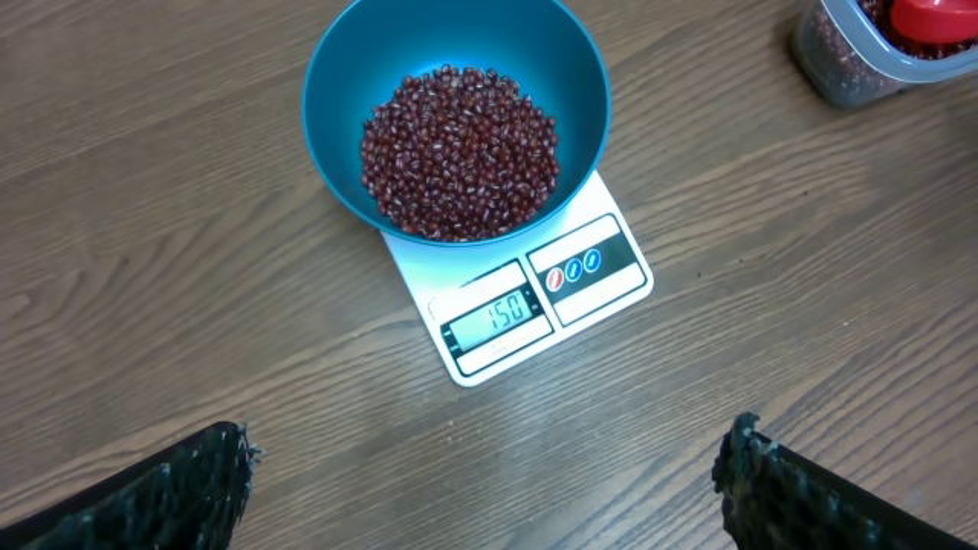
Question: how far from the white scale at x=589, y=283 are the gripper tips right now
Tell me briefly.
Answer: My estimate: 25.2 cm.

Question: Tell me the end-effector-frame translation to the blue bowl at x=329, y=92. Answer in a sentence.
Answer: Measured from the fingertips in gripper coordinates, the blue bowl at x=329, y=92 lies 9.4 cm to the left, 4.2 cm up and 23.5 cm forward.

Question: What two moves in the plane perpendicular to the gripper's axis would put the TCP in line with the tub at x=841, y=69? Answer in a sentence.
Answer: To line the gripper up with the tub at x=841, y=69 in its own frame, it should move 24.7 cm to the right and 5.1 cm up.

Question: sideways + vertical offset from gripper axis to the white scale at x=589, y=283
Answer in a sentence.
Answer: You'd move 6.6 cm to the right and 8.0 cm down.

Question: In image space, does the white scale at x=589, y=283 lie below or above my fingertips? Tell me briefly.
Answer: In the frame, the white scale at x=589, y=283 is above the fingertips.

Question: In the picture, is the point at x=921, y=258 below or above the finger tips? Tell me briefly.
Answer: The point at x=921, y=258 appears above the finger tips in the picture.

